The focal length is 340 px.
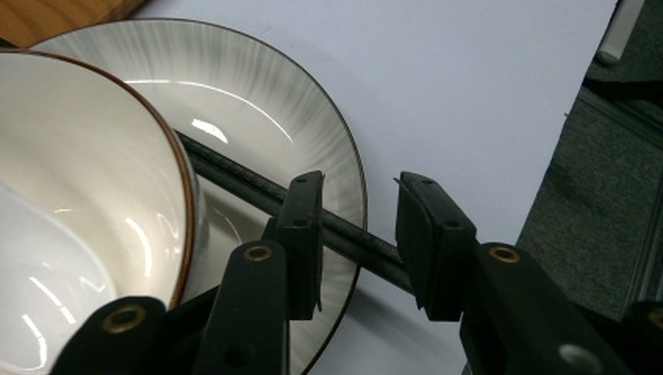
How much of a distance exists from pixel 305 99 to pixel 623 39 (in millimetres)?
1160

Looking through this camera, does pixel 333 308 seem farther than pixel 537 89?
No

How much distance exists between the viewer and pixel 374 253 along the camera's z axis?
0.343ft

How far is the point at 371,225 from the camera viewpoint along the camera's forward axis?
16.3 centimetres

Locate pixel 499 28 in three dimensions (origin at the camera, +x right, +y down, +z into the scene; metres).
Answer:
(0.107, -0.100, 0.214)

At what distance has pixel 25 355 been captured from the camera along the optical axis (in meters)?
0.11

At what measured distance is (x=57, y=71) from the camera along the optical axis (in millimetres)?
101

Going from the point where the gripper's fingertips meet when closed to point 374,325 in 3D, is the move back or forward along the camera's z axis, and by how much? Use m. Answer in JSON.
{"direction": "forward", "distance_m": 0.037}

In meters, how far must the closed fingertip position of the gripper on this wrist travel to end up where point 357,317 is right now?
0.06

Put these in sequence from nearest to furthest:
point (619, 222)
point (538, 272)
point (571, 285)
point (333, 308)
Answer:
point (538, 272) → point (333, 308) → point (571, 285) → point (619, 222)

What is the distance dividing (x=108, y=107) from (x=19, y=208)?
4.4 centimetres

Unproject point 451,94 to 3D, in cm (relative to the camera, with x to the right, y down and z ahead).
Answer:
(6.9, -5.3, 19.4)

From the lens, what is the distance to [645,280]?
31.30 inches

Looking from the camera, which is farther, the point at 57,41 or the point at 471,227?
the point at 57,41

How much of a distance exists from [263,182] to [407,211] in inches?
2.06

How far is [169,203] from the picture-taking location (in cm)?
12.9

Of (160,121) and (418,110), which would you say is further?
(418,110)

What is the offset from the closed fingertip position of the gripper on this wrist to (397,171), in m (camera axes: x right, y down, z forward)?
(0.026, -0.015, 0.063)

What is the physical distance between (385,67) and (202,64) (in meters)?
0.10

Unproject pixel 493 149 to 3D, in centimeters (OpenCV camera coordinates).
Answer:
(8.8, -2.1, 18.4)

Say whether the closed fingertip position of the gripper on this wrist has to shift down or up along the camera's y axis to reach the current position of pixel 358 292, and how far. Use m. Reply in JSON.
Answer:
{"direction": "down", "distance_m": 0.041}

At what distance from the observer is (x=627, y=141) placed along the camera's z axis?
0.91 m

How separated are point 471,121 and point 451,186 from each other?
1.68 inches

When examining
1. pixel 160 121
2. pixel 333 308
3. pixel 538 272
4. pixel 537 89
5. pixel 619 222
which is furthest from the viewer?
pixel 619 222

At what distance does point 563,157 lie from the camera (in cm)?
87.4

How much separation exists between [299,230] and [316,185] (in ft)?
0.08

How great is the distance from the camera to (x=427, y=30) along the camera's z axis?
0.683 ft
